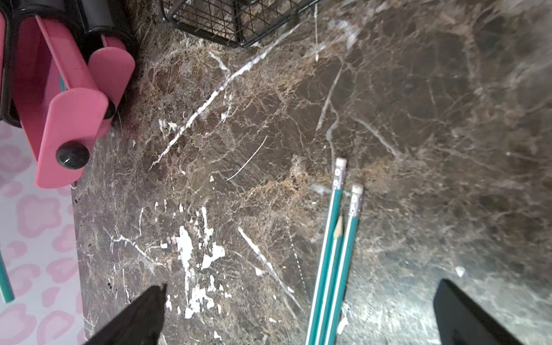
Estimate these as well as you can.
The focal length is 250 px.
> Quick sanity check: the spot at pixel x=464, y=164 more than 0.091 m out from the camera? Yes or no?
Yes.
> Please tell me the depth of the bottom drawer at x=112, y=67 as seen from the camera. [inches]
13.2 in.
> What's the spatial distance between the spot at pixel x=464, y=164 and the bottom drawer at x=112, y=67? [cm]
39.6 cm.
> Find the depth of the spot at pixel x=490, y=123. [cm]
12.1 cm.
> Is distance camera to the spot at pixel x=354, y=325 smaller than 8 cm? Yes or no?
No.
